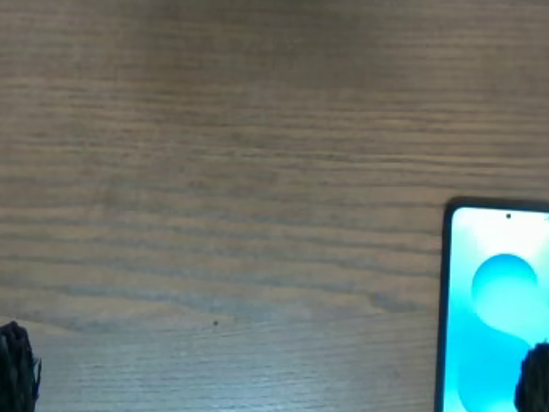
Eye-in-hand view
Sideways distance, fingertips to the phone seen at 501,277? Use meters. Use signs: + is left. Answer: -0.13
How far is it, along the gripper's heading, from the fingertips to the phone seen at 501,277? Use meters. Answer: 0.18
